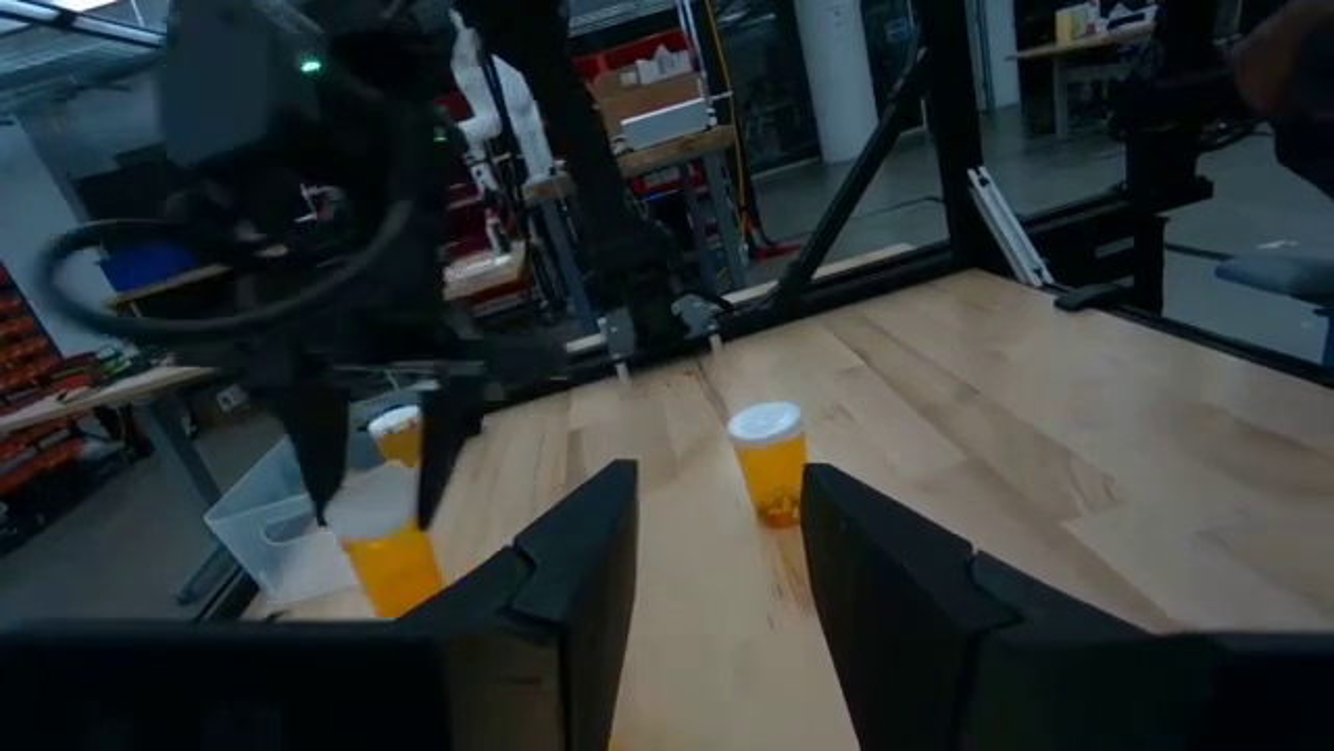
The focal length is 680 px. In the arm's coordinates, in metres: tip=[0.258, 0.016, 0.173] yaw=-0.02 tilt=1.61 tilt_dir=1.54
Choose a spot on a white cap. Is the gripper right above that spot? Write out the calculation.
White cap: pixel (766, 424)
Going straight down, the gripper lands: below the picture
Offset right in the picture ≈ 0.014 m
Offset up in the picture ≈ 0.275 m
Picture right, in the arm's axes = (cos(yaw), sin(yaw)) = (cos(-0.02), sin(-0.02)) = (1.000, -0.020)
Picture up, in the arm's axes = (-sin(yaw), cos(yaw)) = (0.020, 1.000)
Move = offset right × picture right + offset up × picture up = 0.014 × (1.000, -0.020) + 0.275 × (0.020, 1.000) = (0.019, 0.275) m
Target = tip + move = (0.258, 0.016) + (0.019, 0.275) = (0.277, 0.291) m
Distance to move = √(0.019² + 0.275²) = 0.276 m
Lined up (within 0.02 m)? 0.276 ≥ 0.02, so no
